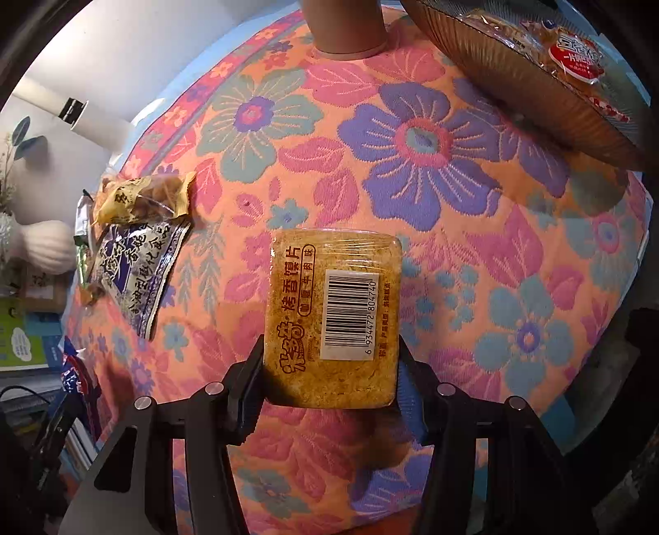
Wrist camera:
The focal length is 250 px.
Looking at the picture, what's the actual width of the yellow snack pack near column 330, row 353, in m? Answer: About 0.051 metres across.
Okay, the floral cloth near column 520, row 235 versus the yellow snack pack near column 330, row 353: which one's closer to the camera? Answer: The yellow snack pack is closer to the camera.
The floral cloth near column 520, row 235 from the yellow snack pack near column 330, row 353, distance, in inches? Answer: I'd say 4.9 inches.
